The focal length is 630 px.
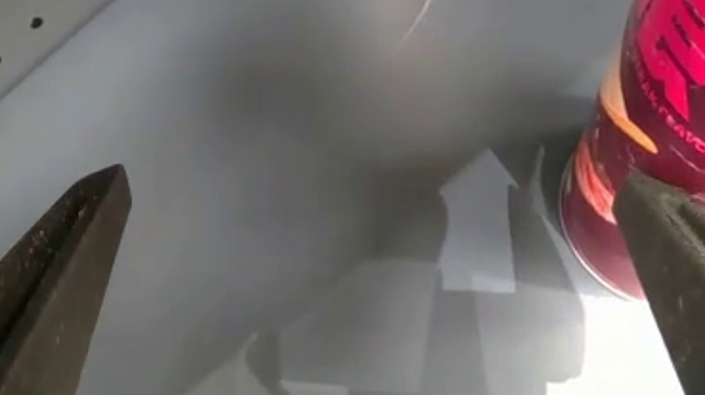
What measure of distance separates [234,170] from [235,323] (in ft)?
0.19

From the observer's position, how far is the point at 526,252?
204 mm

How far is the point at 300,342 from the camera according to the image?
21.1 cm

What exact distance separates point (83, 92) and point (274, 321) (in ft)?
0.44

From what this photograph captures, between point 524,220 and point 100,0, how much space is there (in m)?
0.20

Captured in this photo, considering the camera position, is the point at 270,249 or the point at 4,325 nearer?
the point at 4,325

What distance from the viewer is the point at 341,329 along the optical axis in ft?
0.69

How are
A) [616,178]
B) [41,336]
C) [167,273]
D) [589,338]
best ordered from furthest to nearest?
[167,273]
[589,338]
[616,178]
[41,336]

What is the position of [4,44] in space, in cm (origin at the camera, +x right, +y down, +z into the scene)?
(-14.8, -6.5, 25.8)

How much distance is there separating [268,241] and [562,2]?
0.444 ft

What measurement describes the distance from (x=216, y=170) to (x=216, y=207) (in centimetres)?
1.5

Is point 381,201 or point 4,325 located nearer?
point 4,325

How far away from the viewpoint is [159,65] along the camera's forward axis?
0.26 meters

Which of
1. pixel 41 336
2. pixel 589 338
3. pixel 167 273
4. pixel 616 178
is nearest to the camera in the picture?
pixel 41 336

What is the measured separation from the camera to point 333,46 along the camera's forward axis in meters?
0.24

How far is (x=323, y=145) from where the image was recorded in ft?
0.76

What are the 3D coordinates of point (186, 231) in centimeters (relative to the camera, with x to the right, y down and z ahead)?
(-6.3, 1.3, 23.3)

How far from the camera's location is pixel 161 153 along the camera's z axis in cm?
24.6

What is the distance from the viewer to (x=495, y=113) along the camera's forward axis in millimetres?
221

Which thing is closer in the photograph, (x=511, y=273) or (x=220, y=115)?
(x=511, y=273)

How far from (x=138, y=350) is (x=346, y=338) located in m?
0.08

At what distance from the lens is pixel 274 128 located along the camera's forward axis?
23.8 centimetres

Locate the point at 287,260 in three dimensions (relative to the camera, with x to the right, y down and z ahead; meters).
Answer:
(-0.023, 0.023, 0.221)
